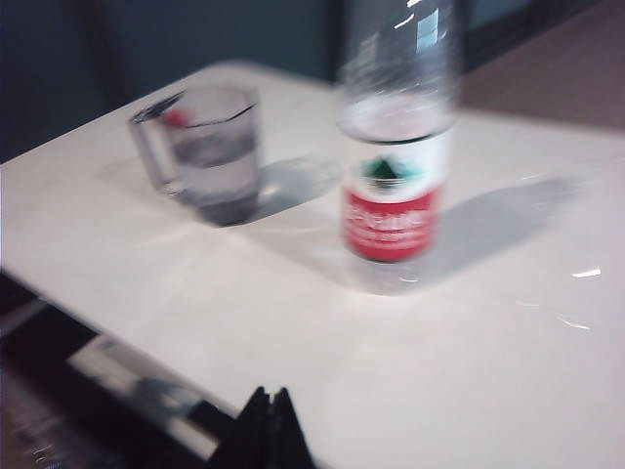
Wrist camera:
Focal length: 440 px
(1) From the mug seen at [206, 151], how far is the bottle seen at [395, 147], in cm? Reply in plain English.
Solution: Around 16.8 cm.
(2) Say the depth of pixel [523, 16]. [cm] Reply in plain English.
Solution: 291.1 cm from the camera.
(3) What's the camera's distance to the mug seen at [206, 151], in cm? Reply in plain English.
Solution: Its depth is about 34.9 cm.
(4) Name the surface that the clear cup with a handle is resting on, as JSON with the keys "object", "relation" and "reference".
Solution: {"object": "clear cup with a handle", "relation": "on", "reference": "white table"}
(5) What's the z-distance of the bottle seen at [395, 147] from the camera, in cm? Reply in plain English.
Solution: Roughly 24.5 cm.
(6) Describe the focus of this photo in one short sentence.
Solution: The photo is soft and somewhat blurry.
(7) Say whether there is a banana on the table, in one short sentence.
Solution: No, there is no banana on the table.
